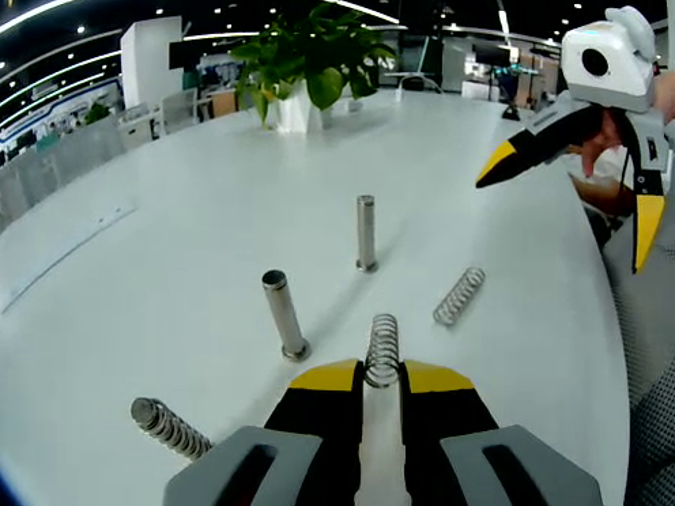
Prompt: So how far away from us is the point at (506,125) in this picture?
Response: approximately 718 mm

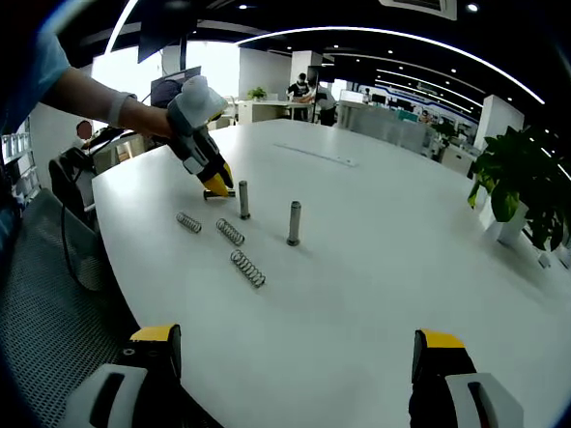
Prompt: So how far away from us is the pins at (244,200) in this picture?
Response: approximately 293 mm

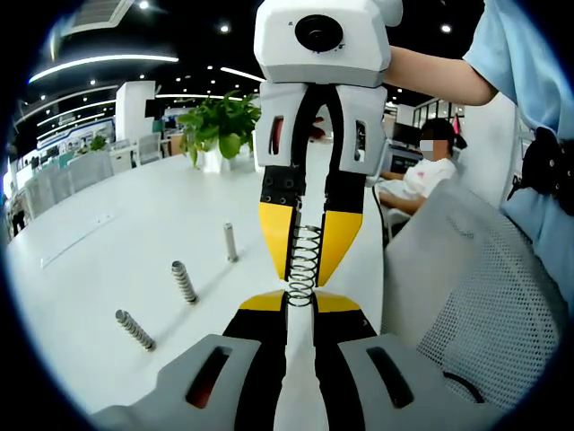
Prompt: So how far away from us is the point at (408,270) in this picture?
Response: approximately 215 mm

